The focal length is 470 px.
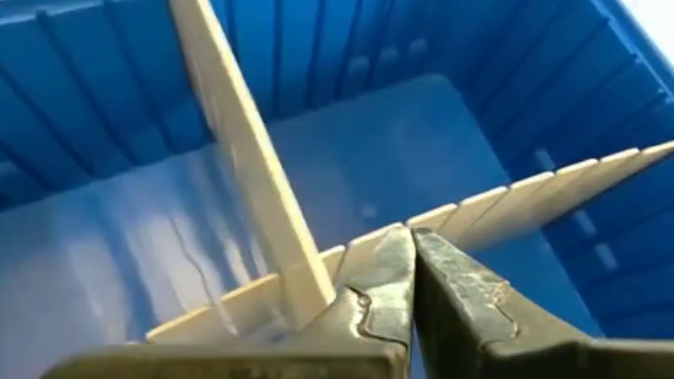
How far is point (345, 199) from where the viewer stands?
0.426 metres

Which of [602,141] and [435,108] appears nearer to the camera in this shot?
[602,141]

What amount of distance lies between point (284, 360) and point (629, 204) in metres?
0.370

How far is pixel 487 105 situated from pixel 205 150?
0.898 ft

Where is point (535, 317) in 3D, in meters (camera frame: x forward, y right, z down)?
(0.064, 0.027, 0.017)

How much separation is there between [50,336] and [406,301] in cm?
39.0

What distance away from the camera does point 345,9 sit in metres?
0.345

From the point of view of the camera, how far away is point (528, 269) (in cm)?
41.1

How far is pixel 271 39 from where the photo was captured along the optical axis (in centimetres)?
34.1

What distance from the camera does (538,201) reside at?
31.0cm

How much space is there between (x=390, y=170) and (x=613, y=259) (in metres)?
0.201

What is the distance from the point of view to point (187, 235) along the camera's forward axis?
0.413 m

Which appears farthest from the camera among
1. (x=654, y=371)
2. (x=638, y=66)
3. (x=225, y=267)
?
(x=225, y=267)

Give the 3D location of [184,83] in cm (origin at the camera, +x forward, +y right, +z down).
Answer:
(34.7, -11.1, -7.8)

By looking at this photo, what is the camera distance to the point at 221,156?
0.440 m

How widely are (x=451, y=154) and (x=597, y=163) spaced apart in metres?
0.194

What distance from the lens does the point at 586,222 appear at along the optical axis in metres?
0.376

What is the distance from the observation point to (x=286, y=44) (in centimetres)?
35.2

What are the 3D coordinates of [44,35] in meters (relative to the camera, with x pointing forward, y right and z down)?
(0.264, -0.162, -0.086)

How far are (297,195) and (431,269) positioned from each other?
1.130ft

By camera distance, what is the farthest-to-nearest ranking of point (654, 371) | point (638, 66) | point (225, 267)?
point (225, 267) → point (638, 66) → point (654, 371)

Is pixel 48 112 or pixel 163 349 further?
pixel 48 112
